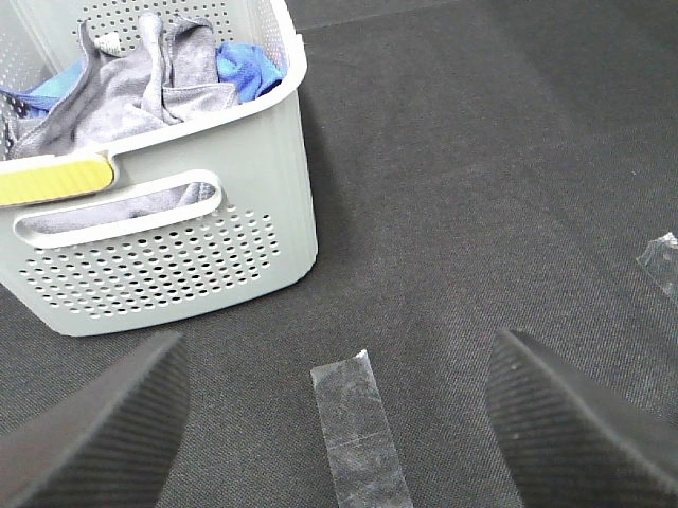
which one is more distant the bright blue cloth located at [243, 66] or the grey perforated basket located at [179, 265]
The bright blue cloth
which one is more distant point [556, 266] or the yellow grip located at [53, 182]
Point [556, 266]
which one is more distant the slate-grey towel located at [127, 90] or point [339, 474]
The slate-grey towel located at [127, 90]
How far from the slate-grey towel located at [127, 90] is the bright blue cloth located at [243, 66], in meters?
0.115 meters
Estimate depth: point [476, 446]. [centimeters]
33.7 centimeters
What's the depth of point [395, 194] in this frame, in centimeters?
48.8 centimeters
